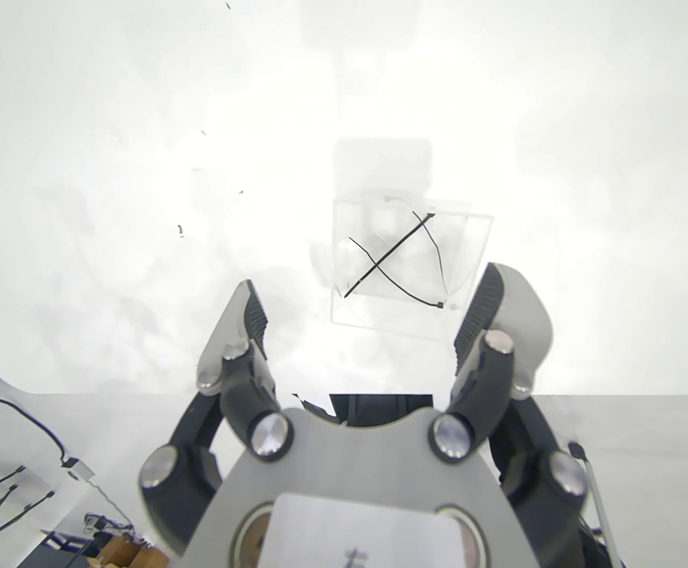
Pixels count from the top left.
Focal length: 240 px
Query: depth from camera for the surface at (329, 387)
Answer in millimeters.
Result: 276 millimeters.
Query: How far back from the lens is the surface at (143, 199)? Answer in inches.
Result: 8 inches.
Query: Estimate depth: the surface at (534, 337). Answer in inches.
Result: 3 inches.
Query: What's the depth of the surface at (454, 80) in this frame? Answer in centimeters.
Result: 15 centimeters.
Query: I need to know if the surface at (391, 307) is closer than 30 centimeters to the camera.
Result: Yes.
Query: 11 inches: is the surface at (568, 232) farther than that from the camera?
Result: No.
